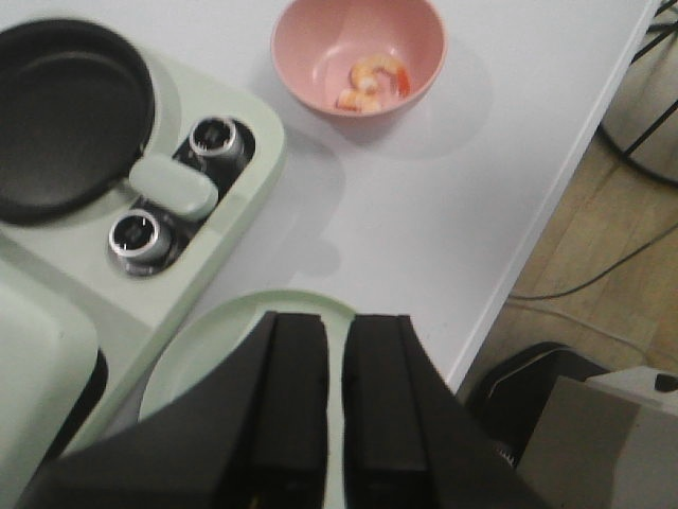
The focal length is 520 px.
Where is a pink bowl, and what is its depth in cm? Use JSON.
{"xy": [321, 36], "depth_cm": 44.1}
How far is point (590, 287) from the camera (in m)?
1.171
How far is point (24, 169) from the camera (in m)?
0.374
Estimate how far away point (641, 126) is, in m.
1.320
